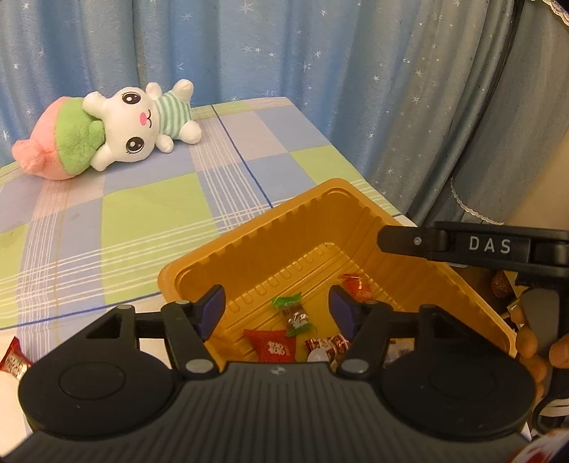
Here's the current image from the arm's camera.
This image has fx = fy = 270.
The distance from the camera to point column 391, row 83 is 63.8 cm.
From where the picture was taken, point column 355, row 341 is about 7.2 cm away.
In the real scene, point column 355, row 341 and point column 471, row 128 are separated by 119.6 cm, point to point.
Along the camera's viewing axis, point column 126, row 181 is 34.8 cm out.
